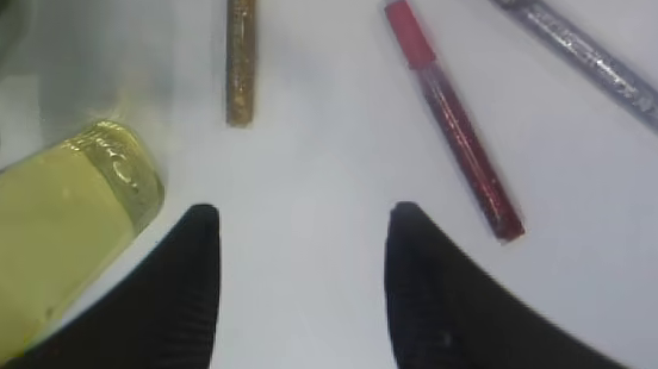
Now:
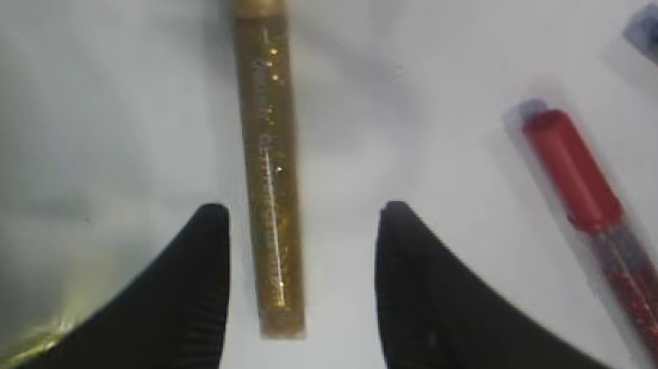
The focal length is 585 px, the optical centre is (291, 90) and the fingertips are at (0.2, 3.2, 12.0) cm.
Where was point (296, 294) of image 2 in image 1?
[248, 99]
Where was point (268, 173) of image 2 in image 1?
[238, 16]
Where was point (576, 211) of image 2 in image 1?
[408, 56]
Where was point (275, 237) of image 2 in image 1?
[239, 54]
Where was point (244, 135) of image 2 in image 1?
out of view
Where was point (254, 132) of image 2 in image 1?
out of view
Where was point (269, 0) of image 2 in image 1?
out of view
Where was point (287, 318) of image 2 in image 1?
[242, 111]
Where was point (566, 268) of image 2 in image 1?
[409, 100]
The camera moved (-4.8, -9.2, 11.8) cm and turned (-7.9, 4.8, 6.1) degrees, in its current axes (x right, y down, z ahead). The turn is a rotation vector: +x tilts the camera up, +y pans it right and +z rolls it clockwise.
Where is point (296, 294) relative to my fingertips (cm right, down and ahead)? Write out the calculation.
In image 1: (248, 99)
Lens distortion: small
Without the rotation = (248, 99) rotated by (7.9, -4.8, -6.1) degrees = (195, 25)
Disparity in y = 25 - 294 = -269 px
Pixels from centre = 25 - 90 = -65 px
Depth = (focal length * move down - pixels from centre * move ahead) / disparity = (585 * (-9.2) - (-65) * 11.8) / (-269) = (-5382 - (-767)) / (-269) = -4615 / (-269) = 17.2 cm
Right of the camera = (x - centre x) * depth / focal length = (296 - 291) * 17.2 / 585 = 0.1 cm
Down from the camera = (y - centre y) * depth / focal length = (294 - 90) * 17.2 / 585 = 6.0 cm
From the fingertips = (right, down, depth) - fingertips = (0.1, 6.0, 17.2) - (0.2, 3.2, 12.0) = (-0.1, 2.8, 5.2) cm
Would closing now pinch that exact spot? no
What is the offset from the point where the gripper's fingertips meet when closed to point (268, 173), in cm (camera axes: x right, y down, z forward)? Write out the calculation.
In image 1: (238, 16)
Lens distortion: small
Without the rotation = (238, 16) rotated by (7.9, -4.8, -6.1) degrees = (174, -60)
Disparity in y = -60 - 173 = -233 px
Pixels from centre = -60 - 90 = -150 px
Depth = (focal length * move down - pixels from centre * move ahead) / disparity = (585 * (-9.2) - (-150) * 11.8) / (-233) = (-5382 - (-1770)) / (-233) = -3612 / (-233) = 15.5 cm
Right of the camera = (x - centre x) * depth / focal length = (268 - 291) * 15.5 / 585 = -0.6 cm
Down from the camera = (y - centre y) * depth / focal length = (173 - 90) * 15.5 / 585 = 2.2 cm
From the fingertips = (right, down, depth) - fingertips = (-0.6, 2.2, 15.5) - (0.2, 3.2, 12.0) = (-0.8, -1.0, 3.5) cm
Would closing now pinch that exact spot? no
